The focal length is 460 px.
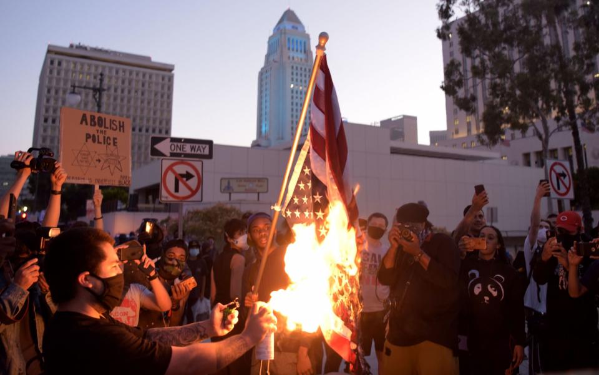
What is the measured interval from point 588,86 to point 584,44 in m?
2.37

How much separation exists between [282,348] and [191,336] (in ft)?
4.68

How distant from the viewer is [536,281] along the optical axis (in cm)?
487

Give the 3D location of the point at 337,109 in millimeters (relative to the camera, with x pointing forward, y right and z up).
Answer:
(3896, 320, 660)

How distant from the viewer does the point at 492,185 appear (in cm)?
5319

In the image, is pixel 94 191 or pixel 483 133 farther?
pixel 483 133

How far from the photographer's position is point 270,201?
41062mm

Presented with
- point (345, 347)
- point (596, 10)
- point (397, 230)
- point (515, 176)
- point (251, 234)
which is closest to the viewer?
point (345, 347)

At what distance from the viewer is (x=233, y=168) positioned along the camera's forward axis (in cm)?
4169

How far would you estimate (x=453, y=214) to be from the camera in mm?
49875

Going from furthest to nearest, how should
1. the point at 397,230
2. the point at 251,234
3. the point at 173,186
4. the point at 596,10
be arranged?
the point at 596,10 → the point at 173,186 → the point at 251,234 → the point at 397,230

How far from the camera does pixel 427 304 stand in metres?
4.13

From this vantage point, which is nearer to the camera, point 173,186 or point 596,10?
point 173,186

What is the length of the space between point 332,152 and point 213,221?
30.9m

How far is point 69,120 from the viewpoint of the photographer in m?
5.75

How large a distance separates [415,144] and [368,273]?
4956 centimetres

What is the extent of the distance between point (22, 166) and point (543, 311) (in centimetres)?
566

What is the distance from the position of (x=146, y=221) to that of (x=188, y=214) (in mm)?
30892

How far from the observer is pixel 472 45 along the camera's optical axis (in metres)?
27.5

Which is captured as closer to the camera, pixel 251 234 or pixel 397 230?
pixel 397 230

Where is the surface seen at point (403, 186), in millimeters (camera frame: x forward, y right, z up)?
(47250, 10666, 128)

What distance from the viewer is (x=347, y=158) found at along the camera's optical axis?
3795 mm

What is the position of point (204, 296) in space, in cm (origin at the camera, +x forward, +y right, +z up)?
(941, -195, -223)
